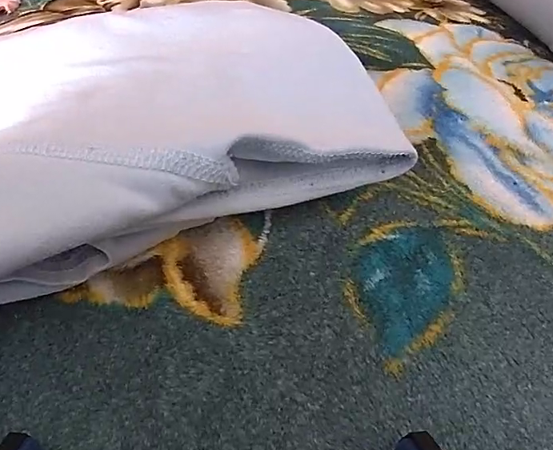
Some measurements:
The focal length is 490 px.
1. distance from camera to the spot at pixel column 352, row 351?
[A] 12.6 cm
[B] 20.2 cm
[A]
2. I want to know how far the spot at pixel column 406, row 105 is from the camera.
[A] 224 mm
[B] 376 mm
[A]
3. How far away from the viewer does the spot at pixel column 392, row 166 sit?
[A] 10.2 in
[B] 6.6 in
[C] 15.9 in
[B]
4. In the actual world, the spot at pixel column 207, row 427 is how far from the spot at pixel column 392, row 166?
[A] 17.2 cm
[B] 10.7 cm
[B]
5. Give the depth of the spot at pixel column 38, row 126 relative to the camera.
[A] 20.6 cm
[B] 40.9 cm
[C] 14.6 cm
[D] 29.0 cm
[C]
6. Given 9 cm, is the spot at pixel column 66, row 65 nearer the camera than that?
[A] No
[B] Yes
[A]
